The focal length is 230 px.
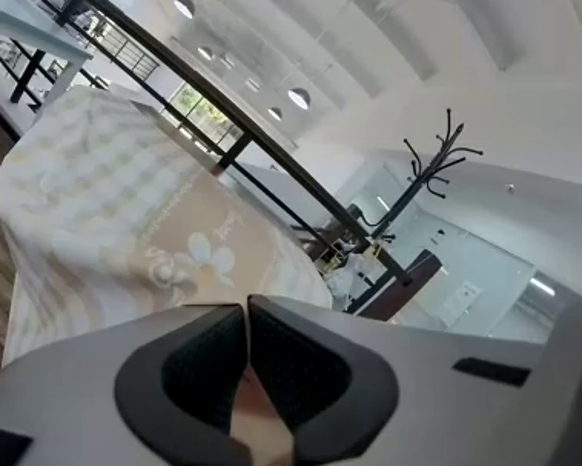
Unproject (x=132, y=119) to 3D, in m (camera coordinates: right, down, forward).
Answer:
(-0.479, -0.337, 0.546)

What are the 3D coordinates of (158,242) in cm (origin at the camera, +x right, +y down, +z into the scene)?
(-21.4, 2.2, 34.5)

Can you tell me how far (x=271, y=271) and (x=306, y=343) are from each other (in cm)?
53.6

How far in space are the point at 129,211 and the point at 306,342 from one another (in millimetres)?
372

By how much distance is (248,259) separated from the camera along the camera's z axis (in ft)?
1.817

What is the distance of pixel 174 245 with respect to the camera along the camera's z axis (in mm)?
373

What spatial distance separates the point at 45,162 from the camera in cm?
21.3

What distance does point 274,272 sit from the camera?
611mm

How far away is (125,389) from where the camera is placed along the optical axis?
0.142ft

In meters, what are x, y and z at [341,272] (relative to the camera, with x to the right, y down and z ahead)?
(0.226, 0.179, 1.058)

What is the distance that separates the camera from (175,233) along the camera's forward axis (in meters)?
0.394

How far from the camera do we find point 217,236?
50.8cm

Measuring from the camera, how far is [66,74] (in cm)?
58.9

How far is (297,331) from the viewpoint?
8.1 cm
